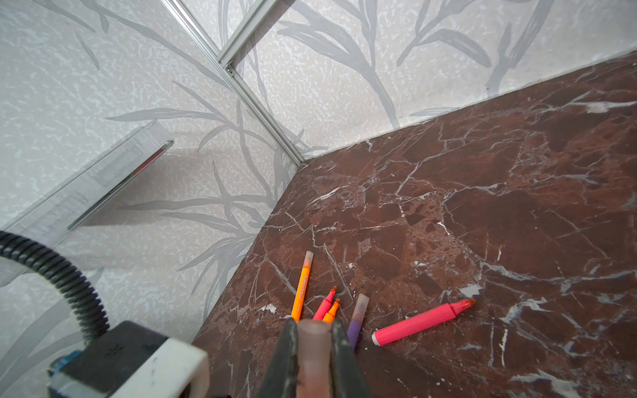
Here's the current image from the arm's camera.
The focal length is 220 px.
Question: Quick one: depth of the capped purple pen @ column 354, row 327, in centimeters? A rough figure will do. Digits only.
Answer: 30

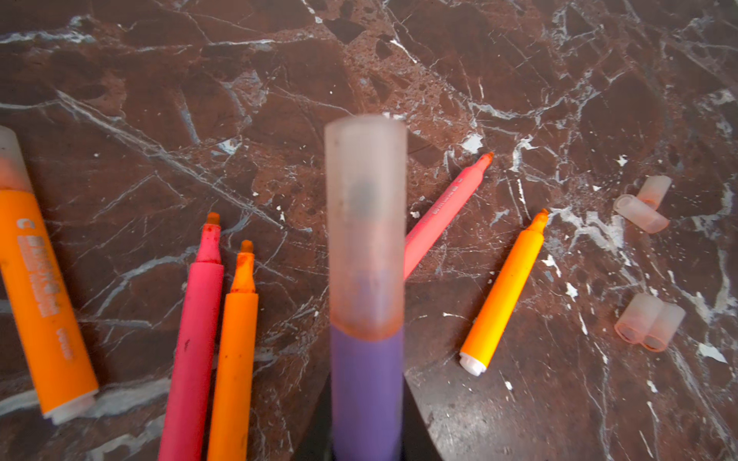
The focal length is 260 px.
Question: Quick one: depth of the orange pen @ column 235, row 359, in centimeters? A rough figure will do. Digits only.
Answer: 12

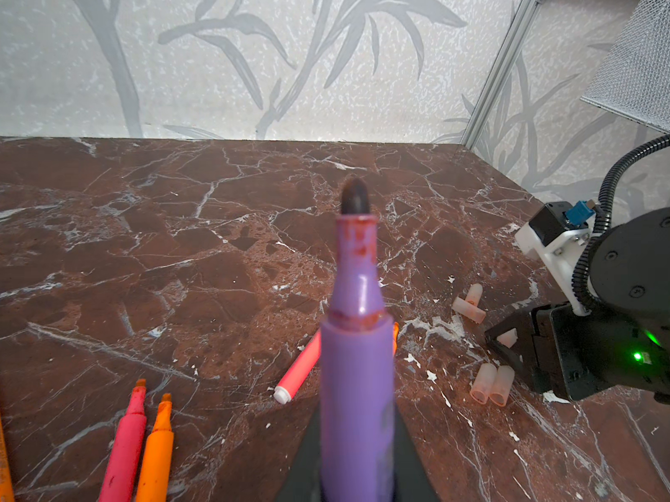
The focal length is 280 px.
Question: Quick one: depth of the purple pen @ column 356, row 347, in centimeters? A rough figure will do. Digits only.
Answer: 5

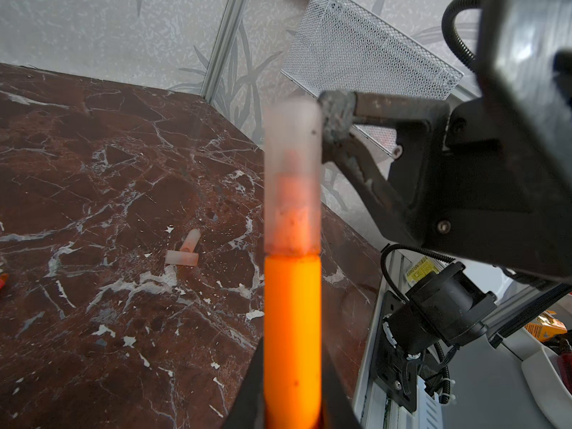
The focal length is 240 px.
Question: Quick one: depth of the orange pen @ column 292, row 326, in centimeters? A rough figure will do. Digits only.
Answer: 6

